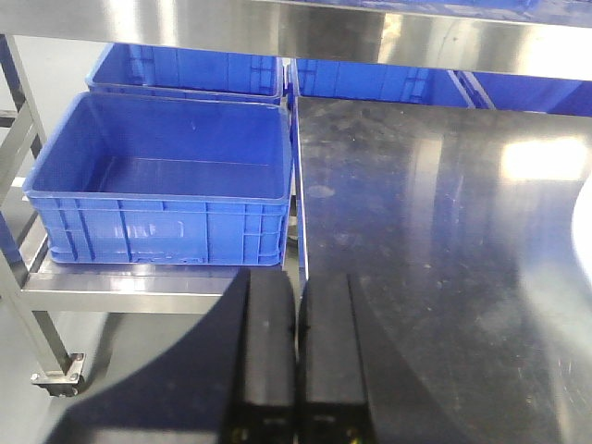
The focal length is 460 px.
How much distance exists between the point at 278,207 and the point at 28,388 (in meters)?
0.701

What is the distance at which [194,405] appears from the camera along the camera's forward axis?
67mm

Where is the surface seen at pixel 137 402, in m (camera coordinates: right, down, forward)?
(-0.022, 0.030, 0.067)

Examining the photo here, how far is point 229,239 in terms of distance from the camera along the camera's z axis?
0.801 meters

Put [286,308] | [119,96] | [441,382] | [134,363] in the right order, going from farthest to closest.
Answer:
[134,363]
[119,96]
[441,382]
[286,308]

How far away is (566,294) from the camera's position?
1.142ft

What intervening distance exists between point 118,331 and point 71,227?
16.34 inches

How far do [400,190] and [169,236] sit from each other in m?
0.479

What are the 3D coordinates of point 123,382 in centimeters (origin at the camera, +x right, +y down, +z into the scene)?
(-2.5, 2.9, 7.1)

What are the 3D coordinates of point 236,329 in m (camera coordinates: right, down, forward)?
(-0.010, 0.026, 0.091)

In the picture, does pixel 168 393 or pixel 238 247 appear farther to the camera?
pixel 238 247

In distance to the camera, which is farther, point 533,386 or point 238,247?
point 238,247

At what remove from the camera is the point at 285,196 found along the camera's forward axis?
762 millimetres

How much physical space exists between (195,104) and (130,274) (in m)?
0.374

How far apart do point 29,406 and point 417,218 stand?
0.947 meters

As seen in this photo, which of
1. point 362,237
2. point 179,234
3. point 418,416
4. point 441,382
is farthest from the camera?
point 179,234

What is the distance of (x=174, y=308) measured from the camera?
2.638 ft

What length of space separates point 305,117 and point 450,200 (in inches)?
6.84

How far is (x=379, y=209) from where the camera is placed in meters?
0.400

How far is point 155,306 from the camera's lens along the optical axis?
2.627ft

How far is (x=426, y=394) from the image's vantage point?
7.6 cm

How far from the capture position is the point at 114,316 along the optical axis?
1097mm

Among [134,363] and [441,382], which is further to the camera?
[134,363]
